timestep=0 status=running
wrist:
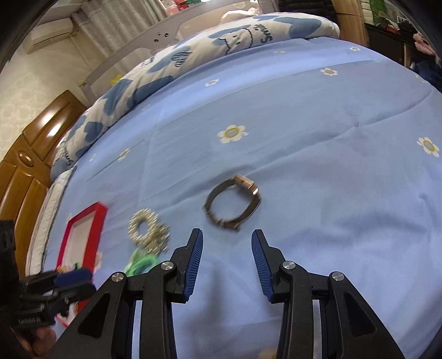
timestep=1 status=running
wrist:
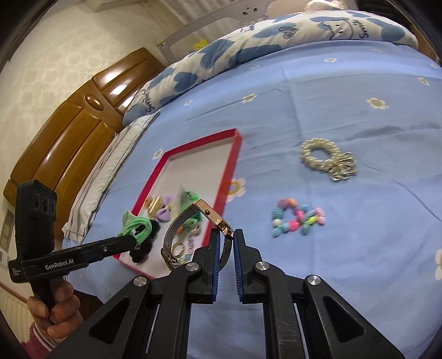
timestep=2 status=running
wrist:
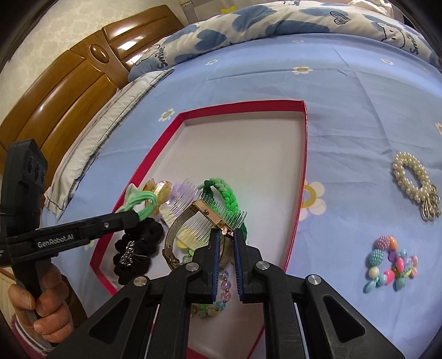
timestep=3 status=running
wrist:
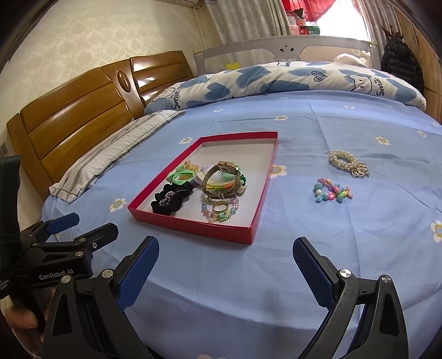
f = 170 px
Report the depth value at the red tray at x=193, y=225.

Roughly 0.198 m.

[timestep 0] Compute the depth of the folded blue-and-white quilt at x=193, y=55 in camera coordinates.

Roughly 0.568 m.

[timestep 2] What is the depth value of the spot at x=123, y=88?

Roughly 0.615 m.

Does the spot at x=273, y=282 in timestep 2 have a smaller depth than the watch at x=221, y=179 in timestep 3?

Yep.

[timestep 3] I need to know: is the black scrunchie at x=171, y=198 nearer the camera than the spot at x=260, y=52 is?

Yep.

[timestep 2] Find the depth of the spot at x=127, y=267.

Roughly 0.147 m.

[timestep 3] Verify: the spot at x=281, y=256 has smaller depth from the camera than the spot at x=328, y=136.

Yep.

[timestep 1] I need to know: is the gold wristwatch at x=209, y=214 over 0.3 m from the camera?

Nope.

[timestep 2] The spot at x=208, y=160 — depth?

Roughly 0.215 m.

